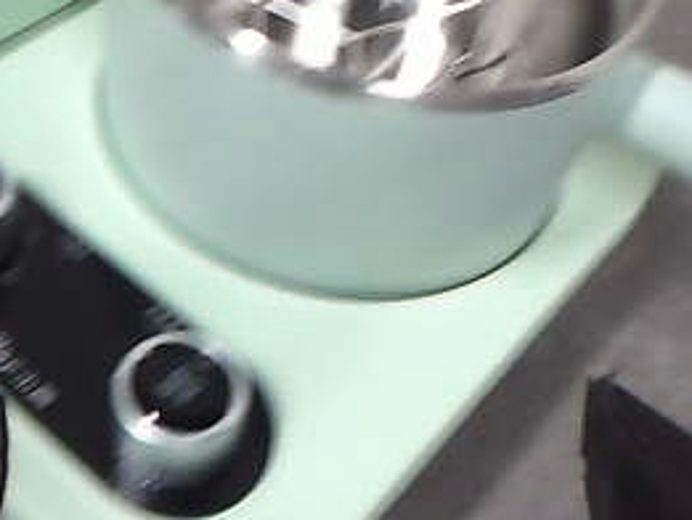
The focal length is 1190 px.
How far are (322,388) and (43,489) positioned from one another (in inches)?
3.03

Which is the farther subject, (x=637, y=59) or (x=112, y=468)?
(x=637, y=59)

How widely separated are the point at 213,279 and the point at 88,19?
0.361 ft

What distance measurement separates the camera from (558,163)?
13.05 inches

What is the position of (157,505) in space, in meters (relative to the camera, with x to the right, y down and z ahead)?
(-0.046, 0.059, 0.295)

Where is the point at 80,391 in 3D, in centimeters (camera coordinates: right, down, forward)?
(-6.8, 3.4, 30.9)

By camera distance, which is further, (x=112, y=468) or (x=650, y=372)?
(x=650, y=372)

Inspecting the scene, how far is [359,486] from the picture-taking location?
31.1 cm

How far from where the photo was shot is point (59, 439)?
0.301 meters

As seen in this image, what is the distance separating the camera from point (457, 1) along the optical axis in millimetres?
381

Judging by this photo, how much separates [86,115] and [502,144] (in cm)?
13.8

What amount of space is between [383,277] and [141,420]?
0.084m

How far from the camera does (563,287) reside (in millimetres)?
368

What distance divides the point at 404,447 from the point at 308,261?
0.056 metres

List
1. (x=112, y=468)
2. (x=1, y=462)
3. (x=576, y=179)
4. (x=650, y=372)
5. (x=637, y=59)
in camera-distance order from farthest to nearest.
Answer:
(x=650, y=372), (x=576, y=179), (x=637, y=59), (x=112, y=468), (x=1, y=462)

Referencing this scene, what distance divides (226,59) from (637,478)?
200mm

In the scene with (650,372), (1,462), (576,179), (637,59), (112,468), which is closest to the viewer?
(1,462)

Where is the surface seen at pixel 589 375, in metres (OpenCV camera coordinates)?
(0.083, 0.039, 0.417)

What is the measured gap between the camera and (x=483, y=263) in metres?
0.355

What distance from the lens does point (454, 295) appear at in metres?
0.354

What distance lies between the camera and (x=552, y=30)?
1.187 ft

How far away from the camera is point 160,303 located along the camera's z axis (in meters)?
0.330
